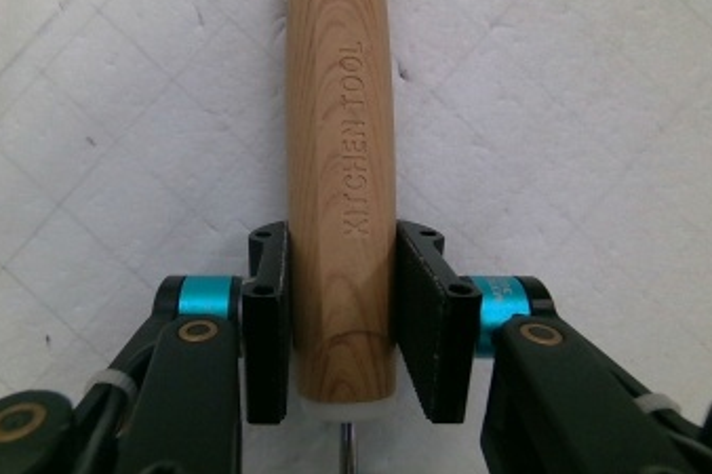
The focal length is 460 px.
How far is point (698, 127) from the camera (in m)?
0.112
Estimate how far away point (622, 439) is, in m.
0.050
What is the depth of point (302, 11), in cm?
8.4
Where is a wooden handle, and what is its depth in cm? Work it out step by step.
Position in the image: (342, 180)
Opposite edges: (288, 195), (392, 193)
Apparent span = sqrt((392 - 288)^2 + (195 - 193)^2) = 104 px
Actual span ≈ 1.9 cm
Distance from the camera = focal length * actual span / apparent span = 460 * 1.9 / 104 = 8.4 cm
